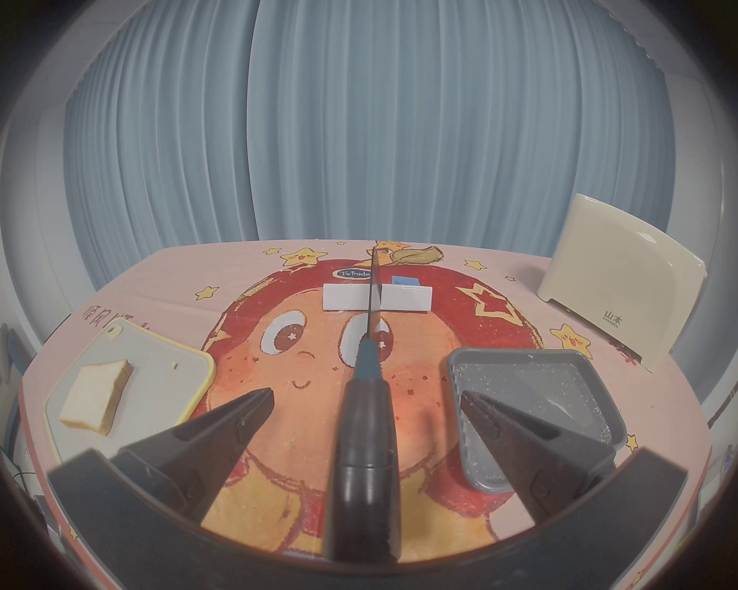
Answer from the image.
From where this photo was taken, how far away is the grey square tray at [523, 355]? Answer: approximately 15 cm
How far does the camera sit from pixel [394, 308]? Answer: approximately 21 cm
How far from the camera would you say pixel [340, 339] is? Answer: approximately 18 cm
Say how far pixel [517, 297] is from the grey square tray at [523, 355]. Answer: approximately 13 cm
Pixel [340, 339] from pixel [527, 355], distance? Answer: approximately 17 cm
Of the two, pixel [437, 156] and pixel [212, 232], which is closest to the camera? Answer: pixel [437, 156]
